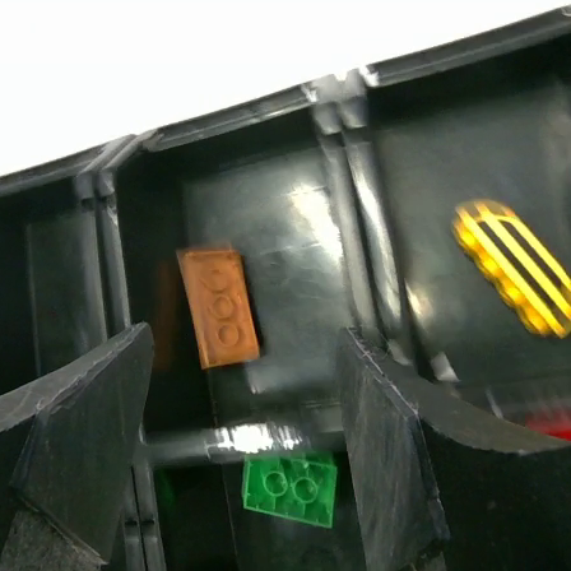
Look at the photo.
If a level laser beam moves downward across the image from its top, which of the brown brick at (219,306) or the green brick at (289,488) does it cross first? Format: JSON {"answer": "the brown brick"}
Suppose the image is a map with north at the bottom. Is the green brick at (289,488) north of the brown brick at (219,306)? Format: JSON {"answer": "yes"}
